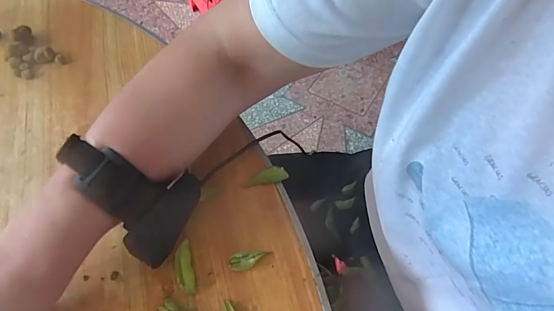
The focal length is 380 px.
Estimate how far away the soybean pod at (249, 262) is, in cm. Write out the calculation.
Edges: (228, 260), (270, 252)
True size ≈ 3.5 cm
Apparent size = √((270 - 228)² + (260 - 252)²) = 43 px
Depth = focal length · true size / apparent size = 380 · 3.5 / 43 = 30.9 cm
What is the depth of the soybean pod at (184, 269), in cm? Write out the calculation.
Edges: (184, 239), (194, 293)
True size ≈ 4.4 cm
Apparent size = √((194 - 184)² + (293 - 239)²) = 55 px
Depth = focal length · true size / apparent size = 380 · 4.4 / 55 = 30.4 cm
